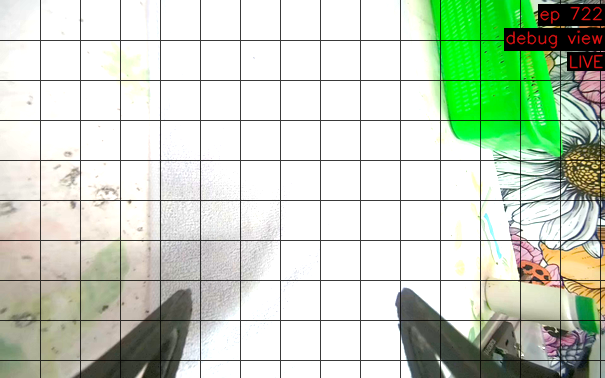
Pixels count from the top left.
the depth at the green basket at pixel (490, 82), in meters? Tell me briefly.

Roughly 0.303 m from the viewpoint.

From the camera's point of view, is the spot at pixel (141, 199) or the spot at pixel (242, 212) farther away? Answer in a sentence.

The spot at pixel (242, 212), it's more distant.

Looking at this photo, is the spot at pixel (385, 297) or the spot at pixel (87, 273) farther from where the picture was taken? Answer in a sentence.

The spot at pixel (385, 297) sits farther back.

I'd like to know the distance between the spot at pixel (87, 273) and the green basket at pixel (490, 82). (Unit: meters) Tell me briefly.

approx 0.465 m

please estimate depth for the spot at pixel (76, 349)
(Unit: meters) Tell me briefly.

0.100 m from the camera.

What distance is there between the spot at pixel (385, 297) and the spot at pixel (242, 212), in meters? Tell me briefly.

0.171 m or so.

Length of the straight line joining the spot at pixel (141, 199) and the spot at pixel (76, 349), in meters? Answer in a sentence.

I get 0.069 m.

